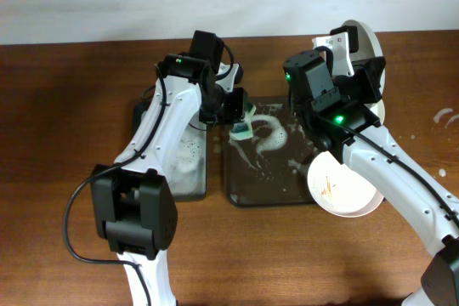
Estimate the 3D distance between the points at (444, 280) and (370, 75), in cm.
32.7
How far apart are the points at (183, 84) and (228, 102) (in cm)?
17.9
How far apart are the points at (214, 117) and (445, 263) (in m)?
0.52
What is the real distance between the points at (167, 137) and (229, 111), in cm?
25.4
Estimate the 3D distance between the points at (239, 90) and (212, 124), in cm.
9.3
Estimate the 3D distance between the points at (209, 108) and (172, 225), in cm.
26.0
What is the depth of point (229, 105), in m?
0.77
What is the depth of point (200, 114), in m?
0.80
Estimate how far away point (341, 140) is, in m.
0.52
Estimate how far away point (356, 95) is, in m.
0.64
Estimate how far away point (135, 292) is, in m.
0.61
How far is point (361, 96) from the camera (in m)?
0.65
